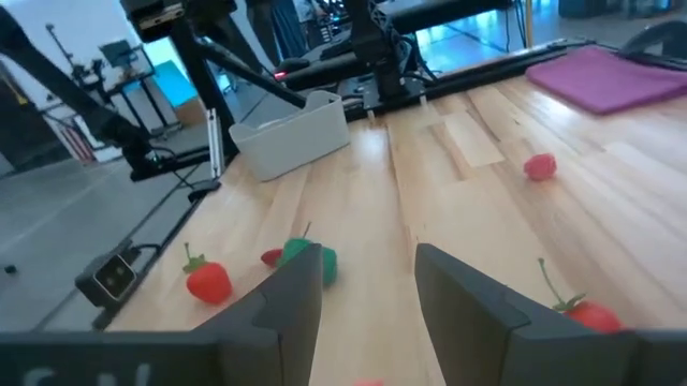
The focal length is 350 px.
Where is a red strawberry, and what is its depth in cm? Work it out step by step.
Location: (208, 284)
Edge pixels: (185, 266), (230, 295)
Apparent size = sqrt((230 - 185)^2 + (295 - 266)^2) = 54 px
Actual size ≈ 5.7 cm
Depth = focal length * actual size / apparent size = 350 * 5.7 / 54 = 36.9 cm
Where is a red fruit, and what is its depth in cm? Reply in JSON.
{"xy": [540, 165], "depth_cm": 36.1}
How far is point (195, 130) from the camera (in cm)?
471.7
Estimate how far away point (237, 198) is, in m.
0.565
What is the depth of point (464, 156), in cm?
46.3
